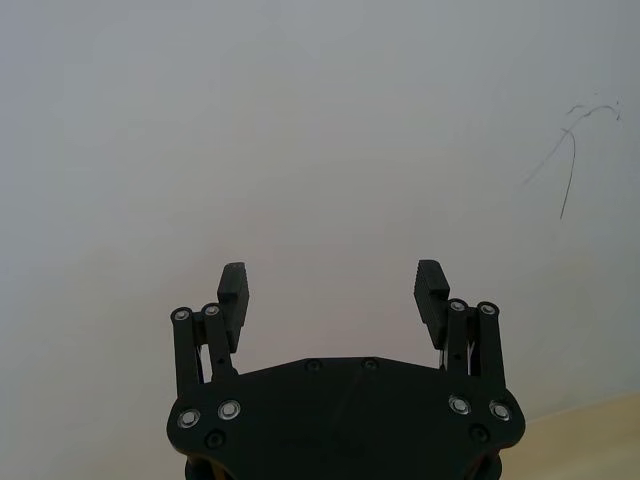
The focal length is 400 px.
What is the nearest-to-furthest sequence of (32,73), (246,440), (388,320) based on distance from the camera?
(246,440) < (32,73) < (388,320)

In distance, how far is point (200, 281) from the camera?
0.317 m

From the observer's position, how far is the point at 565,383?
1.665 ft

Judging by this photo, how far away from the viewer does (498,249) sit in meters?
0.424

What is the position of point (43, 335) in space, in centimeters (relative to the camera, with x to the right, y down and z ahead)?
(-19.3, 7.0, 27.0)

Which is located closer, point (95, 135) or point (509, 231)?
point (95, 135)

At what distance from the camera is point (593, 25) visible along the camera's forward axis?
401 millimetres

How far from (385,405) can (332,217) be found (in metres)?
0.254

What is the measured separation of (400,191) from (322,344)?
0.533 feet

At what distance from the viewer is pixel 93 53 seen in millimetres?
266

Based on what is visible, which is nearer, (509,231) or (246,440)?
(246,440)

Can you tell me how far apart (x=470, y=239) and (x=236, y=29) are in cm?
29.3

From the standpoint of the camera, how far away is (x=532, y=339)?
0.471 m

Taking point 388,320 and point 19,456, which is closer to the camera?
point 19,456

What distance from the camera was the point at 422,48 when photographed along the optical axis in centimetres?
34.7

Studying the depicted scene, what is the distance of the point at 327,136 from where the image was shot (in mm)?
334

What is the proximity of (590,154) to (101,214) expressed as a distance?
49.6cm

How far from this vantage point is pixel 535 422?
0.451m

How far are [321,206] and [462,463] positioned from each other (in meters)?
0.270

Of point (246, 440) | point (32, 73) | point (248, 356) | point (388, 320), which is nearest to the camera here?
point (246, 440)

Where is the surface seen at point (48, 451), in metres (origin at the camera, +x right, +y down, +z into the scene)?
(-0.197, 0.157, 0.282)

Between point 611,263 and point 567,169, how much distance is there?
0.518 ft

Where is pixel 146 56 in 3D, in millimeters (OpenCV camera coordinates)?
(-124, -126, 277)
